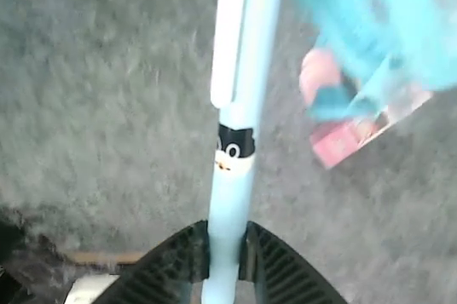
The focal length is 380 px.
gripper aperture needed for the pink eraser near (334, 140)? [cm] approximately 2.2 cm
